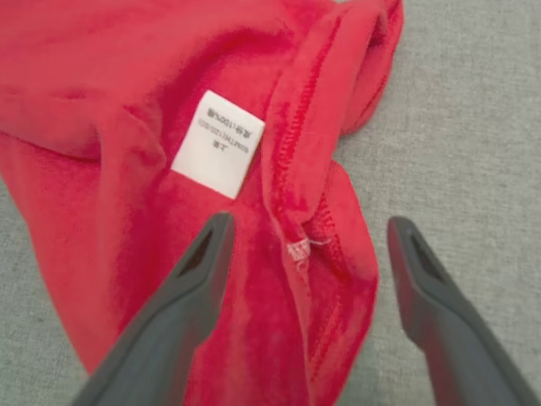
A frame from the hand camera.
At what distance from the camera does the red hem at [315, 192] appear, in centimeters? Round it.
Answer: It's about 13cm away.
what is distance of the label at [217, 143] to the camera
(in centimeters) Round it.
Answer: Around 14cm.
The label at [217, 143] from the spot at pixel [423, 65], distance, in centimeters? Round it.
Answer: Looks like 11cm.
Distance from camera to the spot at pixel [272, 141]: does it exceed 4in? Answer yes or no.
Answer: Yes.
